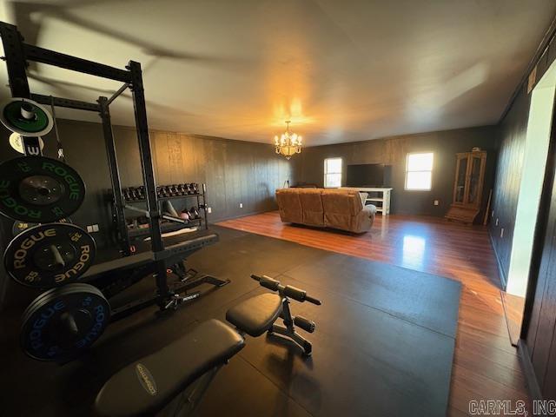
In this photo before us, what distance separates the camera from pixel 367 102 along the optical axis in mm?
3289

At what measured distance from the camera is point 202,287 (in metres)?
2.67

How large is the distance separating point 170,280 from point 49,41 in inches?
101

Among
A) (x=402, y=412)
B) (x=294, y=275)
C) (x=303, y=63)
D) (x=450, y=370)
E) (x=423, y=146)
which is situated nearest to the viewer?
(x=402, y=412)

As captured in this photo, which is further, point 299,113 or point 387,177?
point 387,177

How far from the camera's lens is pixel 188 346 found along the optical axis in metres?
1.04

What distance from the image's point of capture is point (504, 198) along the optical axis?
3271 mm

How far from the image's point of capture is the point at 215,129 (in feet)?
16.6

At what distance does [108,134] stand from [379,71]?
3.40m

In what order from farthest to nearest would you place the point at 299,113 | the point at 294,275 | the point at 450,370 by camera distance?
the point at 299,113 → the point at 294,275 → the point at 450,370

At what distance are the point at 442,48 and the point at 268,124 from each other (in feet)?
10.6

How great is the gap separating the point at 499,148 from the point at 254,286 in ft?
19.4

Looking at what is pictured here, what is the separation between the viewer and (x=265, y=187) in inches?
304

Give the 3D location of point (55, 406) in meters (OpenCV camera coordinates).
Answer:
(-1.33, 1.18, 1.32)

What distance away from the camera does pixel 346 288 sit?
2.54 m

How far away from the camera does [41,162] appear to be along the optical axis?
1402 millimetres

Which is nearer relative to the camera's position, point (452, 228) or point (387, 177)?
point (452, 228)

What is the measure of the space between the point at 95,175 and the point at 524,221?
6.43 meters

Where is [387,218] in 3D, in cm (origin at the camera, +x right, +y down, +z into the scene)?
(304, 28, 616)

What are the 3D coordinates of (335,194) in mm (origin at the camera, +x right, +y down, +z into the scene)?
(1186, -294, 4531)

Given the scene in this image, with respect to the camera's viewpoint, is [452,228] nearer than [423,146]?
Yes

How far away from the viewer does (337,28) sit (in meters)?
1.59

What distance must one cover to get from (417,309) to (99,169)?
556 centimetres
